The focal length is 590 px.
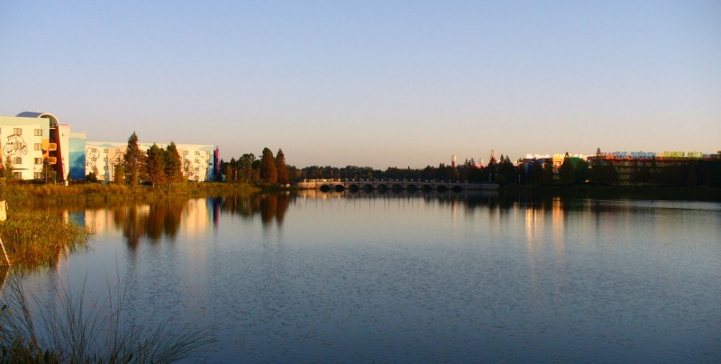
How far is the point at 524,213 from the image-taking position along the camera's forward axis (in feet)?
190

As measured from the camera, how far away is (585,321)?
15602mm

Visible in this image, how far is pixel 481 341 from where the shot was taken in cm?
1381

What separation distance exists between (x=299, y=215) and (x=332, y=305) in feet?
125

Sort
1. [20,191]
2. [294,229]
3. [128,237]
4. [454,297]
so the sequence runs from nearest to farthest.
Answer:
[454,297]
[128,237]
[294,229]
[20,191]

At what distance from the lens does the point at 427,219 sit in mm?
52000

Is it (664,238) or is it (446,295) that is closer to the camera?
(446,295)

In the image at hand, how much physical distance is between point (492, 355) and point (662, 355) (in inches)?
149

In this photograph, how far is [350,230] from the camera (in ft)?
133

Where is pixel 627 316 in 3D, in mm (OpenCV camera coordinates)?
(7300, 3681, 16078)

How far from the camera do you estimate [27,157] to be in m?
73.1

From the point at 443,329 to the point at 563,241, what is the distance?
20839mm

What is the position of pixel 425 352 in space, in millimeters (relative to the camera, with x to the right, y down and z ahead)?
(1447, 3782, 13031)

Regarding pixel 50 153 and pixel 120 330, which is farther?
pixel 50 153

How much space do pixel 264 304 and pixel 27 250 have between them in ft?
37.5

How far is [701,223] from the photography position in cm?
4522

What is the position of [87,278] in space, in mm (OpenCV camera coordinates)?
(-9402, 3341, 20297)

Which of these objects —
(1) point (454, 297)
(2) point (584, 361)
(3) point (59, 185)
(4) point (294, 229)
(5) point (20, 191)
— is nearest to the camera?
(2) point (584, 361)

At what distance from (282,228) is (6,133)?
49420mm

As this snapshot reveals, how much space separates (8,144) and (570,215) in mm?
64920

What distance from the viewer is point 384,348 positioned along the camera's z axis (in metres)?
13.4

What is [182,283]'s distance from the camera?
65.5 feet

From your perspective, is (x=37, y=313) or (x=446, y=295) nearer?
(x=37, y=313)
